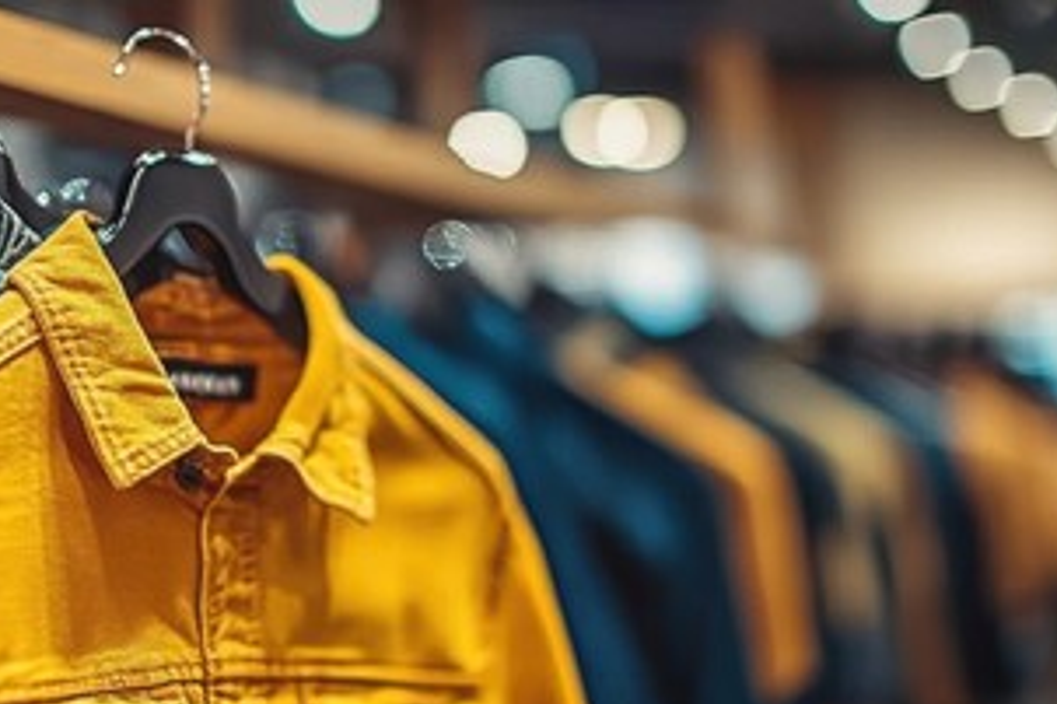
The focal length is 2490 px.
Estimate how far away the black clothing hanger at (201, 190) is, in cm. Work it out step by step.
Edges: (164, 28), (283, 336)
Real size ≈ 22.5 cm
Size in pixels = √((283 − 164)² + (336 − 28)²) = 330 px
Distance = focal length × real size / size in pixels = 2490 × 22.5 / 330 = 169.8 cm
